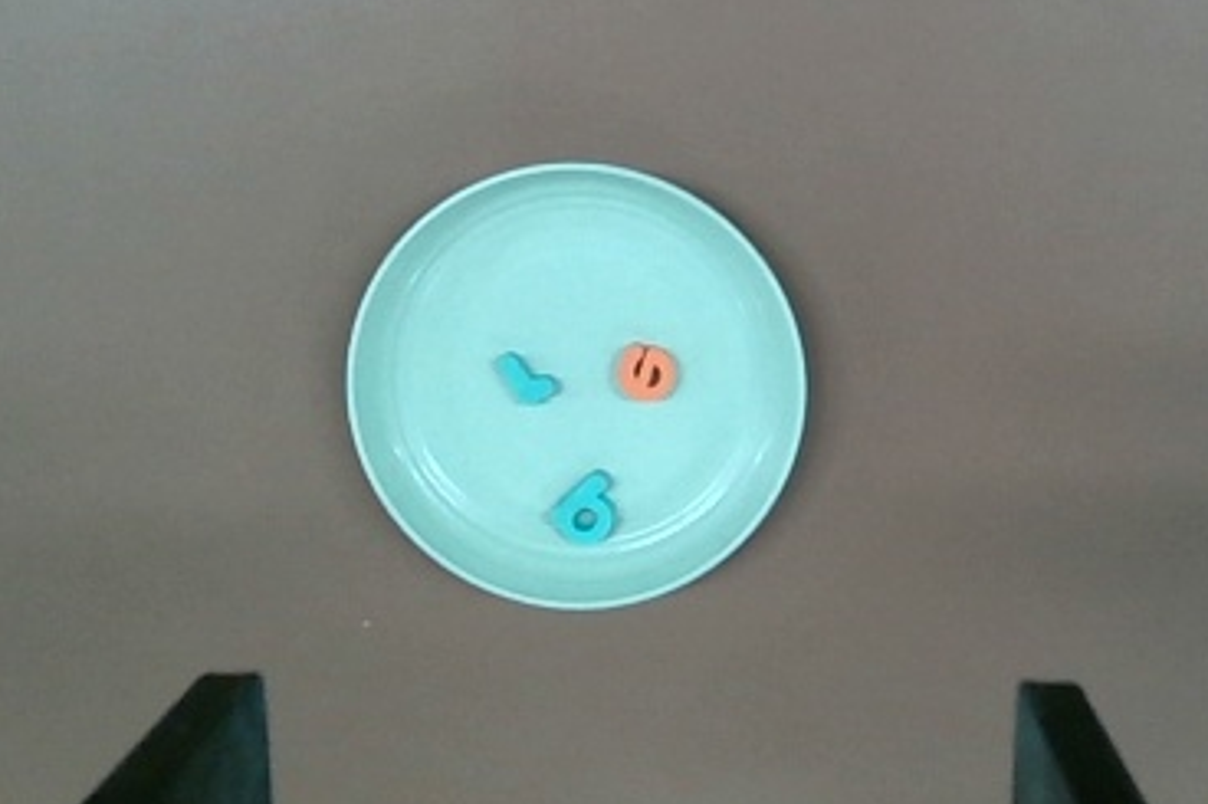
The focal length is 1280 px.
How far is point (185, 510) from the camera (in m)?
0.584
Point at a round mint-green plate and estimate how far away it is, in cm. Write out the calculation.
Pixel: (500, 316)
Edges: (349, 387), (805, 387)
Size in pixels = 805 - 349 = 456 px
Actual size ≈ 19.8 cm
Distance from the camera = focal length * actual size / size in pixels = 1280 * 19.8 / 456 = 55.6 cm
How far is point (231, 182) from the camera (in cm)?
56.3
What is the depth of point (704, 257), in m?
0.557
